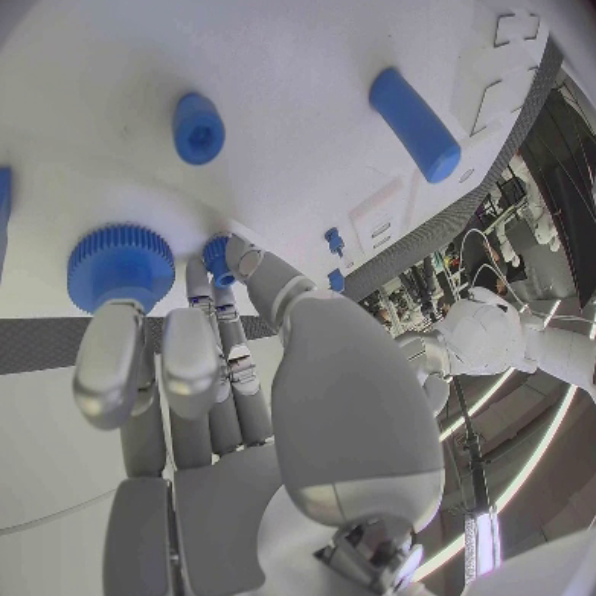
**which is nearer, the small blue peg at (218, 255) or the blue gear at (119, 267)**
The blue gear is closest.

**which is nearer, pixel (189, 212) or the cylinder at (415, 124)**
The cylinder at (415, 124) is closest.

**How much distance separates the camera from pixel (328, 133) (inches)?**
Close to 3.5 inches.

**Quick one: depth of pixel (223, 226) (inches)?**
4.4 inches from the camera.

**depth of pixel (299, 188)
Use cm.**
Roughly 11.6 centimetres.

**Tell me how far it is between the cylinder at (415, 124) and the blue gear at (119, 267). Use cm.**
About 13.0 centimetres, straight-line.

